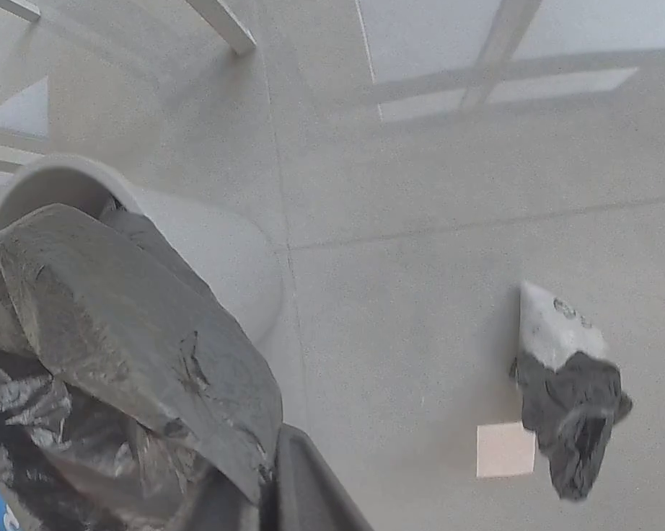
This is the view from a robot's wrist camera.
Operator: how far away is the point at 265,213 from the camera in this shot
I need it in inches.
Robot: 16.8 inches
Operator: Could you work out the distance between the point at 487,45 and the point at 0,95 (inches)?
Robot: 33.6 inches
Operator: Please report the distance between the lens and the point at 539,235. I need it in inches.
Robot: 14.7 inches
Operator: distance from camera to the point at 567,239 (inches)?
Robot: 14.5 inches
